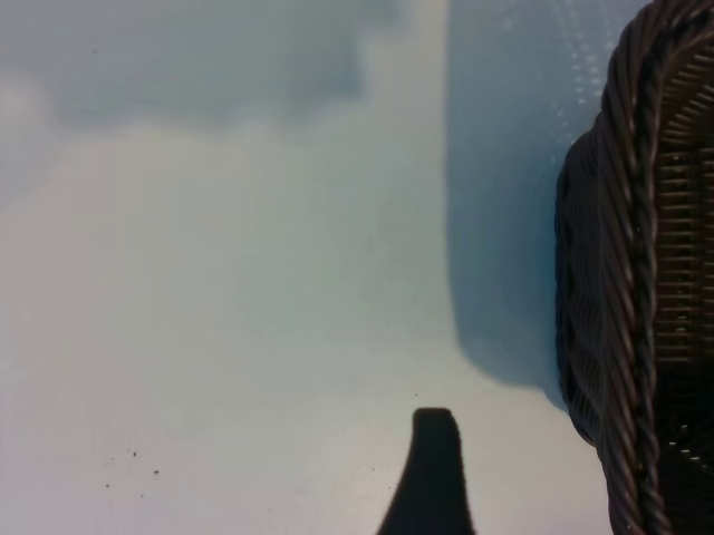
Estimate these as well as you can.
depth of the basket @ <630, 279>
Give it in inches. A rough figure will do. Reply in plain English.

Somewhere near 8 inches.

i need the depth for the spot at <163, 237>
Give it in inches. A rough figure will do. Reply in plain English.

Depth: 11 inches.

Distance of the spot at <79, 44> relative to the basket @ <630, 279>? Give it in inches. A rough figure will do. Reply in plain English.

I get 10 inches.

